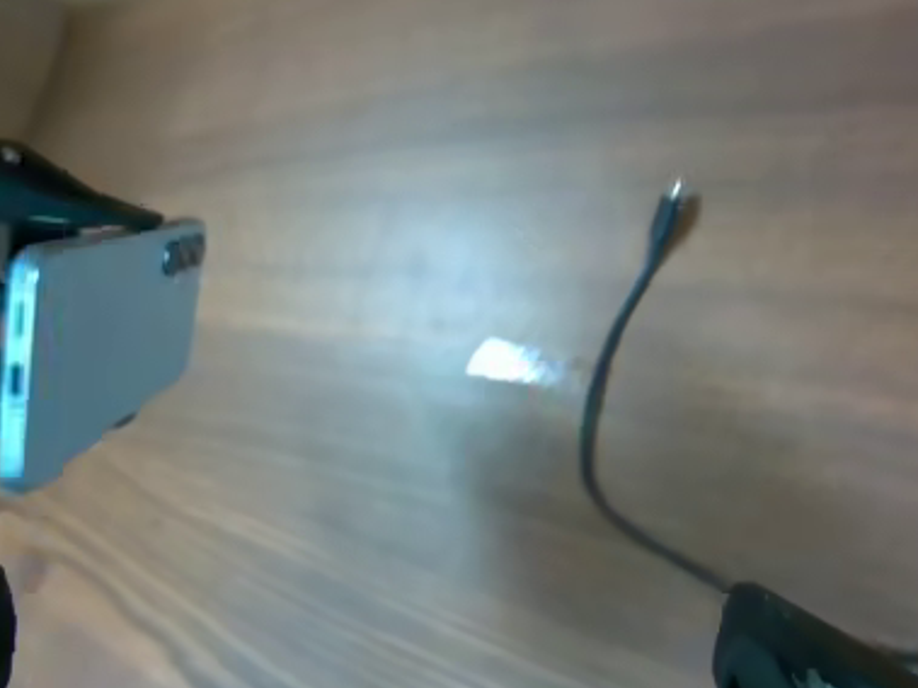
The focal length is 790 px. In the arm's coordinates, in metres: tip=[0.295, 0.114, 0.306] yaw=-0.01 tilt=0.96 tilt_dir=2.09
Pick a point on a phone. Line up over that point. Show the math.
Phone: pixel (95, 345)
Spot straight below the gripper: (805, 624)
Gap right in the picture ≈ -0.135 m
Gap up in the picture ≈ 0.078 m
Picture right, in the arm's axes = (cos(yaw), sin(yaw)) = (cos(-0.01), sin(-0.01)) = (1.000, -0.010)
Picture up, in the arm's axes = (-sin(yaw), cos(yaw)) = (0.010, 1.000)
Move = gap right × picture right + gap up × picture up = -0.135 × (1.000, -0.010) + 0.078 × (0.010, 1.000) = (-0.134, 0.079) m
New position = tip + move = (0.295, 0.114) + (-0.134, 0.079) = (0.161, 0.193) m
Distance to move = √((-0.134)² + 0.079²) = 0.156 m
Lined up already (within 0.02 m)? 0.156 ≥ 0.02, so no
